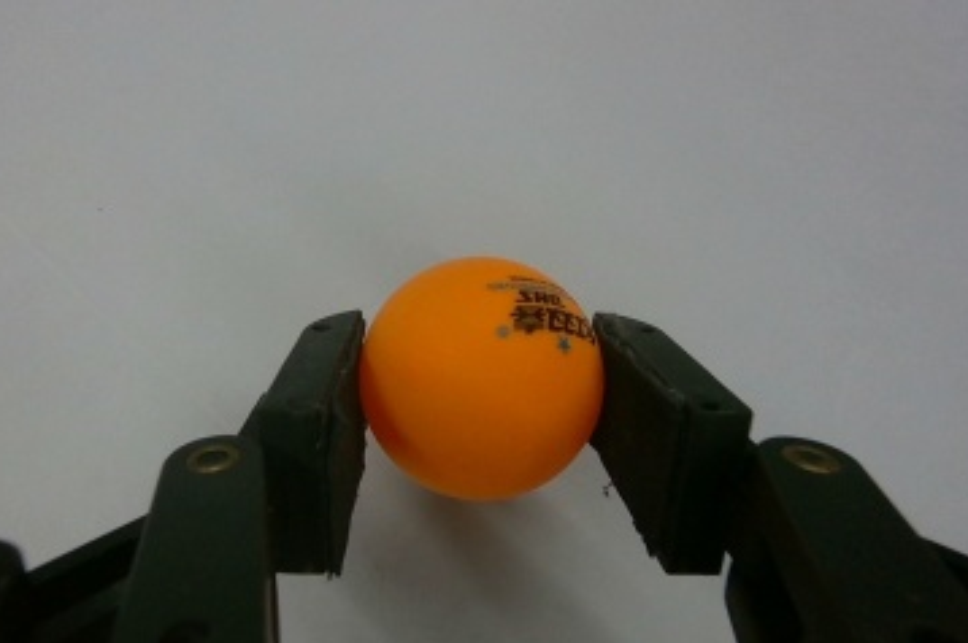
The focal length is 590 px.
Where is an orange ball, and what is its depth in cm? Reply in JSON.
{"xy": [479, 368], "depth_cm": 7.5}
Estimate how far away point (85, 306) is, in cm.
14.2
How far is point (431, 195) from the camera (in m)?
0.164
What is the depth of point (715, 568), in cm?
7.5
